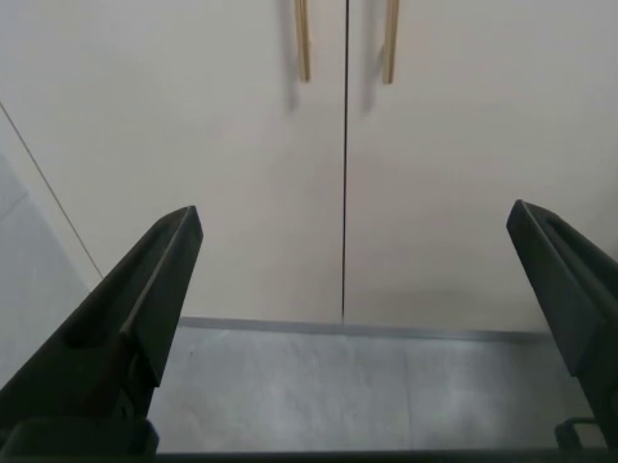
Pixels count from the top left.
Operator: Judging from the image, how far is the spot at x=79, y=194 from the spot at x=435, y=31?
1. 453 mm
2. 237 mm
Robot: 1
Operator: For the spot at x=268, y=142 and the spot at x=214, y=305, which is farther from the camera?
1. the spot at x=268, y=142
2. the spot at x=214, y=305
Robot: 2
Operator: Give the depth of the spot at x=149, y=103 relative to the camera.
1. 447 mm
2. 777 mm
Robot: 1
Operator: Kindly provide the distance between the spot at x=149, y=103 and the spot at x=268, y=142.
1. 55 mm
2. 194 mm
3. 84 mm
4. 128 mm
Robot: 4
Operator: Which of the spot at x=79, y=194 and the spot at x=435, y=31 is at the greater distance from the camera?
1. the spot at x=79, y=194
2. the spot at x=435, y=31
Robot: 1
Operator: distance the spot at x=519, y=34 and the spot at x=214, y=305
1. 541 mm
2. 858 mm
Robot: 1
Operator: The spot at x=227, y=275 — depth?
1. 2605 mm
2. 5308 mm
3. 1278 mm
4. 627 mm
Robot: 4
